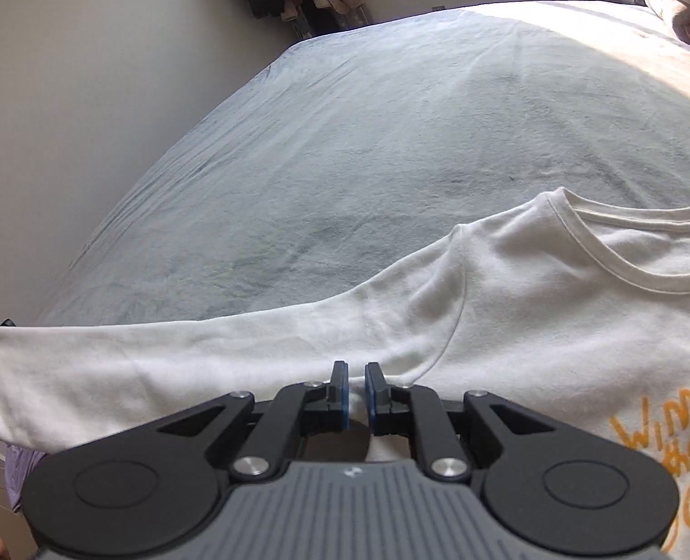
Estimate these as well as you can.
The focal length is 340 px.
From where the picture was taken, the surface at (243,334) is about 0.21 metres away.
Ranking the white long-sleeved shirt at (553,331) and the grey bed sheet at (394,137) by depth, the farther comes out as the grey bed sheet.
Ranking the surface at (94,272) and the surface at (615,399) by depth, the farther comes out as the surface at (94,272).
